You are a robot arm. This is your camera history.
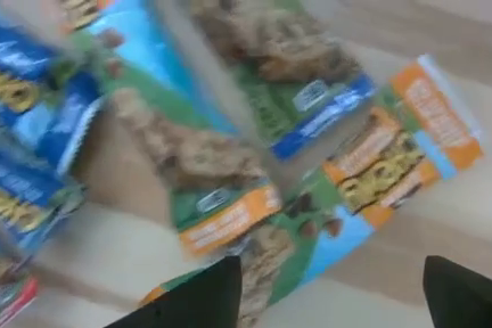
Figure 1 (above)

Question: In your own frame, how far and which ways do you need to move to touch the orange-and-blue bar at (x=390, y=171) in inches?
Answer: Right: 0.8 inches / up: 0.9 inches / forward: 1.1 inches.

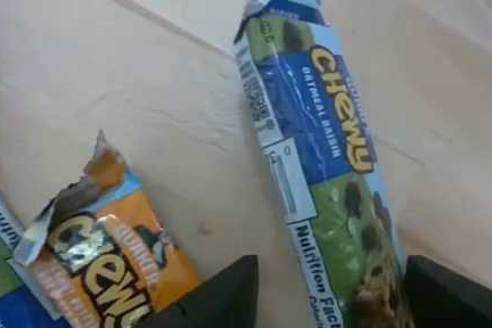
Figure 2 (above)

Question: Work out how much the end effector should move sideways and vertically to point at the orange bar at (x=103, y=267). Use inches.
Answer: Left: 2.3 inches / up: 0.4 inches.

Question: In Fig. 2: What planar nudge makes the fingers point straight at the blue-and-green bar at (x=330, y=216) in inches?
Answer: Left: 0.1 inches / up: 1.0 inches.

